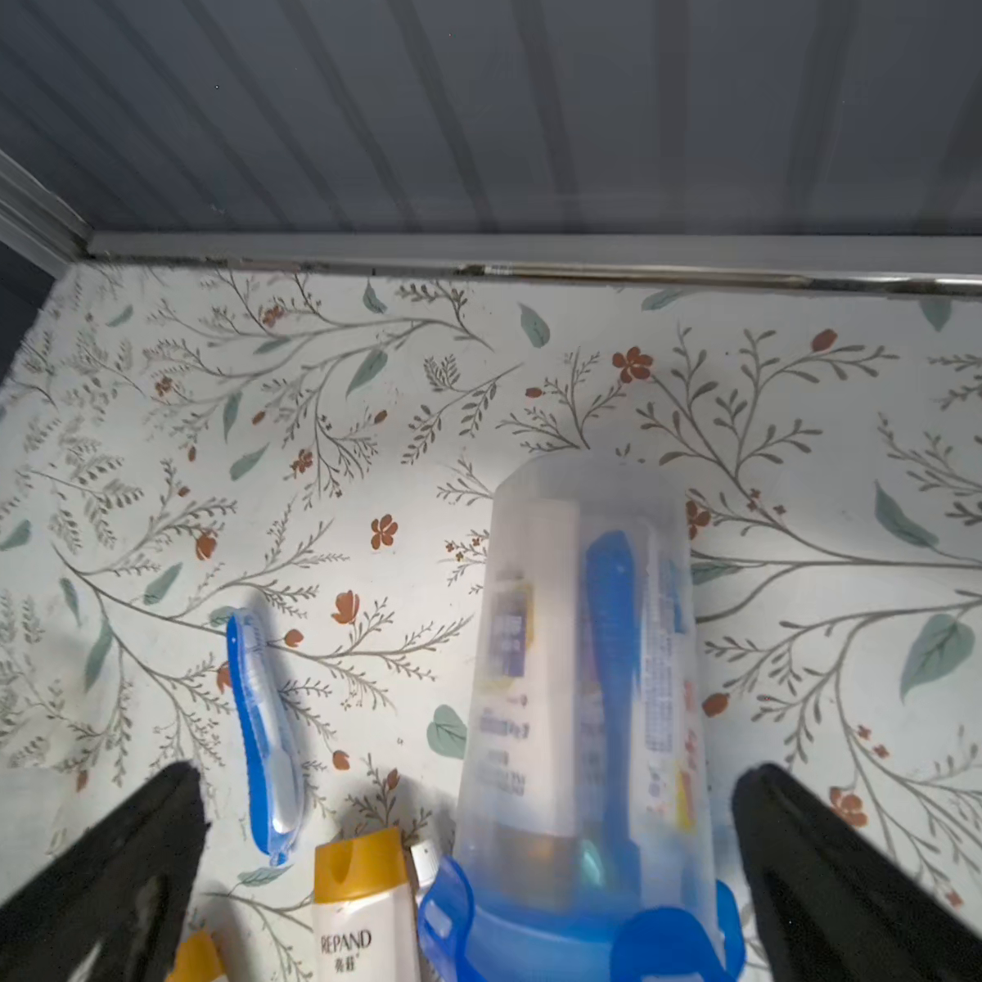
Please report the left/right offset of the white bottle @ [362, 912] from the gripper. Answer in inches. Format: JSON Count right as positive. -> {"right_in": -1.7}
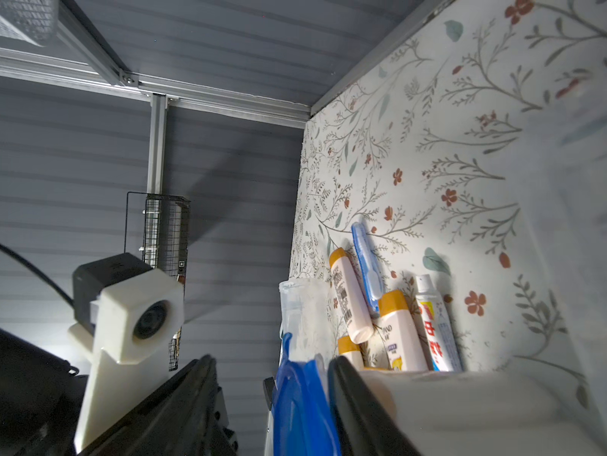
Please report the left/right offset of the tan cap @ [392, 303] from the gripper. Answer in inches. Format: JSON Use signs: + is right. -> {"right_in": 4.3}
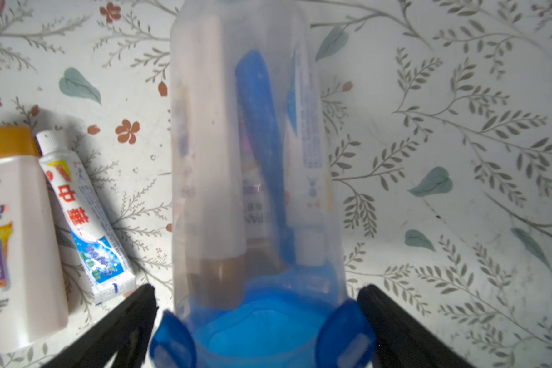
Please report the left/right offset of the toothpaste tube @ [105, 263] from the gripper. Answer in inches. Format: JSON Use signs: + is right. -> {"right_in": -3.9}
